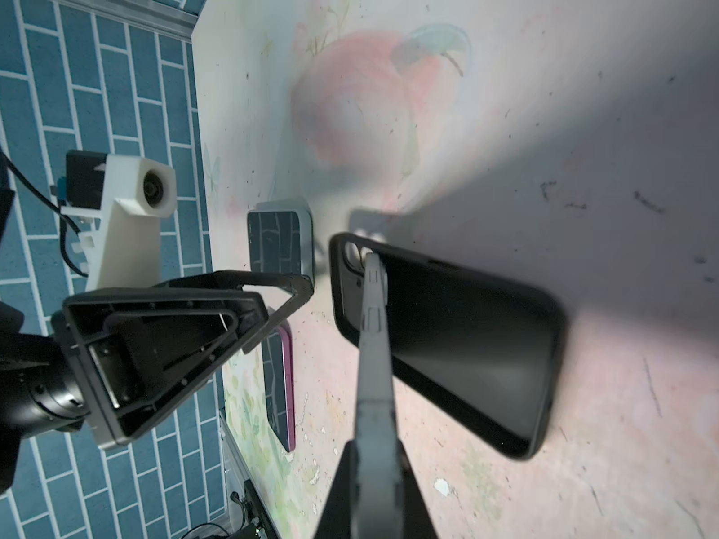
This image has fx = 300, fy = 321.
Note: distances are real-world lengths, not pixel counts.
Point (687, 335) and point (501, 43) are 117 millimeters apart.
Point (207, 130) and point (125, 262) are 419 millimeters apart.
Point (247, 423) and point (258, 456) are 58 millimeters apart.
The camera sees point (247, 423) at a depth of 525 millimeters.
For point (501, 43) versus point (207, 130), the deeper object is point (207, 130).
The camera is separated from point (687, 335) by 86 millimeters.
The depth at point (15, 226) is 486 millimeters.
